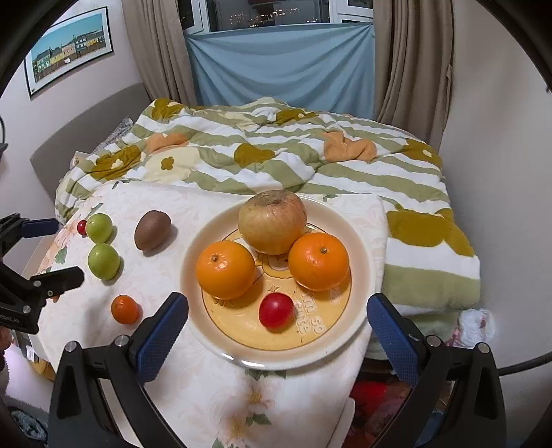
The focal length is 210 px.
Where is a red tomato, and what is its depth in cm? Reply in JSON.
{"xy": [276, 307], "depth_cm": 17.4}
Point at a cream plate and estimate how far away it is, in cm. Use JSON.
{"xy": [323, 325], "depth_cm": 18.2}
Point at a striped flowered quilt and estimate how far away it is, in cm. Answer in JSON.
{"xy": [378, 161], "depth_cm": 67.4}
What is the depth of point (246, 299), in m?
0.208
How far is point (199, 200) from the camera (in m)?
0.324
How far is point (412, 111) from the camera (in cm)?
89.2
